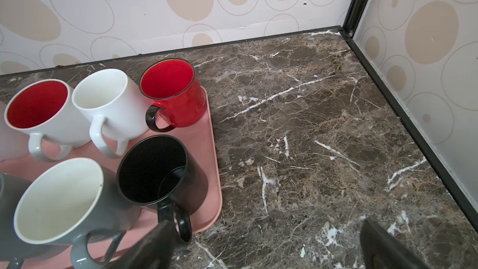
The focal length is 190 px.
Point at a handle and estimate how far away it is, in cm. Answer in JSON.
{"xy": [85, 265], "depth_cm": 18.9}
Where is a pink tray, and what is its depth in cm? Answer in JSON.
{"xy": [190, 136], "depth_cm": 35.2}
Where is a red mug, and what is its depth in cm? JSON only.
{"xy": [169, 82], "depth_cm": 35.2}
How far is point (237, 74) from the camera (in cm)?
44.0
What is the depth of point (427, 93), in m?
0.389
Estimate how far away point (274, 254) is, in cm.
26.1
